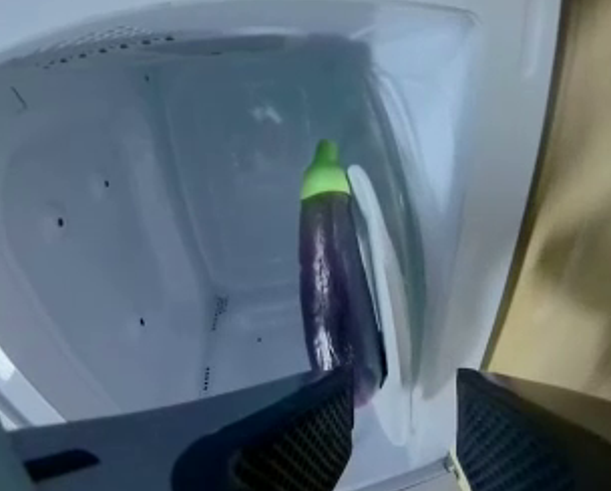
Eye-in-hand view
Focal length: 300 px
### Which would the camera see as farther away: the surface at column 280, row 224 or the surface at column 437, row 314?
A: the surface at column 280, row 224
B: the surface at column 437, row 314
A

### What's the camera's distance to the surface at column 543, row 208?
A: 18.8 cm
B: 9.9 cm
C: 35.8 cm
B

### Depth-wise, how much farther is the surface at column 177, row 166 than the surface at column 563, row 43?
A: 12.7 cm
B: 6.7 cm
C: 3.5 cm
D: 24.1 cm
D

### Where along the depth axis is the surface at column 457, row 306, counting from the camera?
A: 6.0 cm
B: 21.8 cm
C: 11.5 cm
C

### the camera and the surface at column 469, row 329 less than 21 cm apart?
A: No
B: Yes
B

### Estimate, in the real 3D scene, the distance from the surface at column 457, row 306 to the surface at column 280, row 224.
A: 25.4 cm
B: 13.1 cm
A

